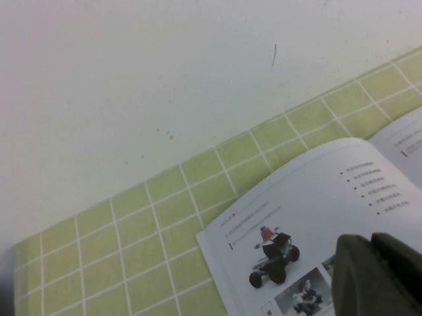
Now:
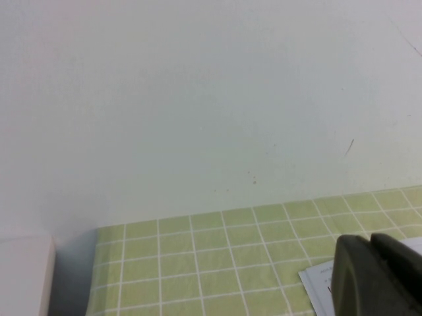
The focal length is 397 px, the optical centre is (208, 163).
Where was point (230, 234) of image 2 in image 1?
[159, 212]
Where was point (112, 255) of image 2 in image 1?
[30, 282]
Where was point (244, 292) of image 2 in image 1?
[179, 293]
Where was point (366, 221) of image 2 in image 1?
[316, 143]
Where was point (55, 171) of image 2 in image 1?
out of view
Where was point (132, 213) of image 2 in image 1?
[41, 221]
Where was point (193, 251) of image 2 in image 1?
[118, 249]
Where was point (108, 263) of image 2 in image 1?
[28, 294]
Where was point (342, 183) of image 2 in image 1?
[280, 99]
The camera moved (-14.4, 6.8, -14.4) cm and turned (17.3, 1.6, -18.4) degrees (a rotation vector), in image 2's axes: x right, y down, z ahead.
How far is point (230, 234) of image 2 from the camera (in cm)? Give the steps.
Same point in image 1: (159, 212)
Lens distortion: small
Corrected for the turn = (159, 212) rotated by (-17.3, -1.6, 18.4) degrees = (109, 318)
Parallax in x = 109 - 230 = -121 px
Pixels from centre = 109 - 208 = -99 px
Depth = (focal length * move right - pixels from centre * move ahead) / parallax = (397 * (-14.4) - (-99) * (-14.4)) / (-121) = (-5716.8 - 1425.6) / (-121) = -7142.4 / (-121) = 59.0 cm
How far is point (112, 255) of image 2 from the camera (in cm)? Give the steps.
Same point in image 1: (30, 282)
Lens distortion: small
Corrected for the turn = (30, 282) rotated by (-17.3, -1.6, 18.4) degrees = (-61, 352)
Parallax in x = -61 - 112 = -173 px
Pixels from centre = -61 - 208 = -269 px
Depth = (focal length * move right - pixels from centre * move ahead) / parallax = (397 * (-14.4) - (-269) * (-14.4)) / (-173) = (-5716.8 - 3873.6) / (-173) = -9590.4 / (-173) = 55.4 cm
